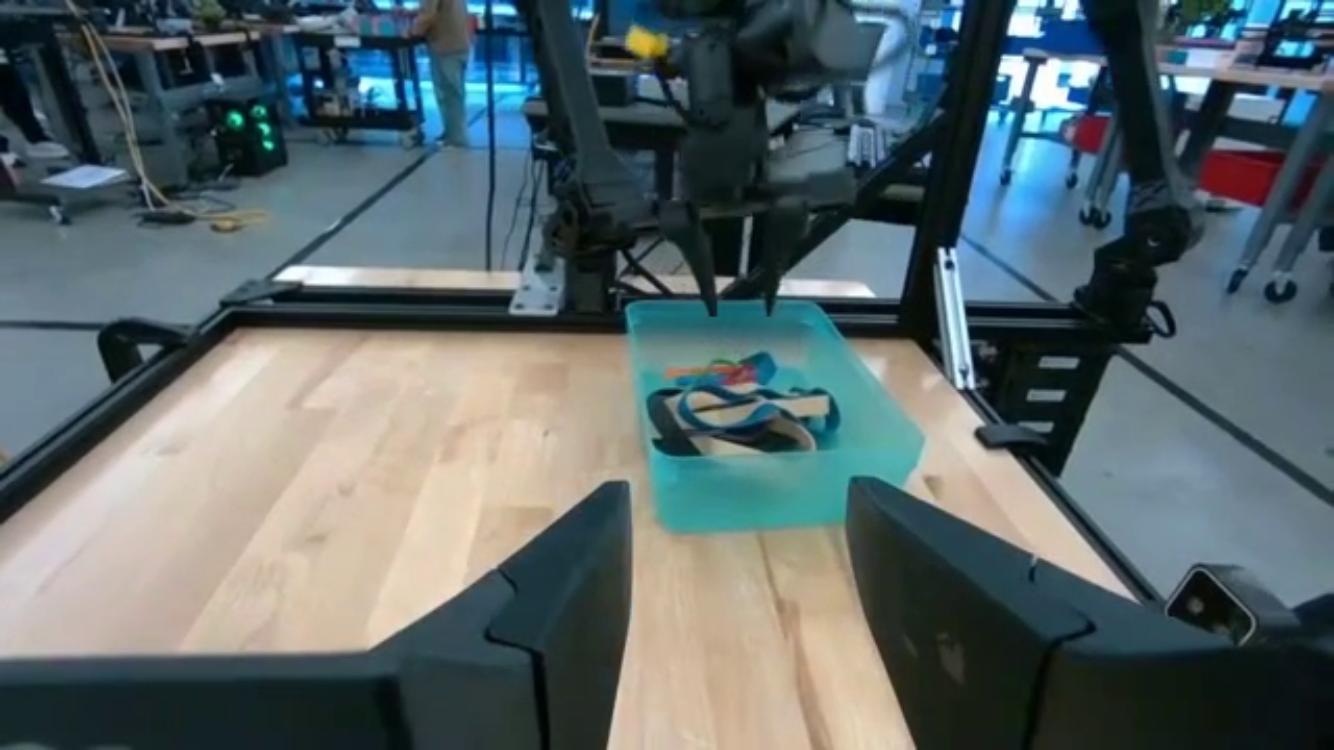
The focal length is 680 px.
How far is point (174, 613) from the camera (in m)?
0.371
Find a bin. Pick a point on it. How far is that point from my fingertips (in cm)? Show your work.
Where the fingertips would meet: at (735, 500), depth ≈ 11.0 cm
Bin: at (886, 430), depth ≈ 48.8 cm
Forward = object depth - fingertip depth = 48.8 - 11.0 = 37.8 cm
Right of the fingertips ≈ 14.5 cm
Down from the fingertips ≈ 1.6 cm
Total distance = sqrt(forward^2 + right^2 + down^2) = sqrt(37.8^2 + 14.5^2 + 1.6^2) = 40.5 cm
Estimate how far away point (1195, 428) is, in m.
2.161
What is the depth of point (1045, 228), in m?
4.065
